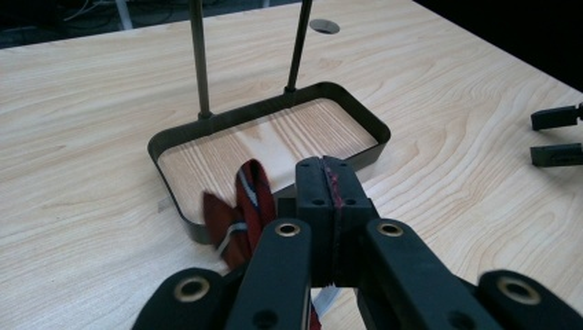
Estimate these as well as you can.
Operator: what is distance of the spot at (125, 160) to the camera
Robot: 10.1 in.
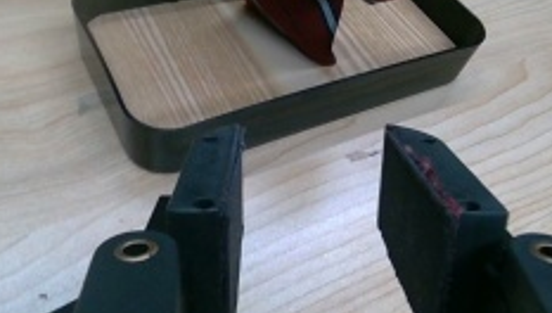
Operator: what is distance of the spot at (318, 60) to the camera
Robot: 10.3 in.
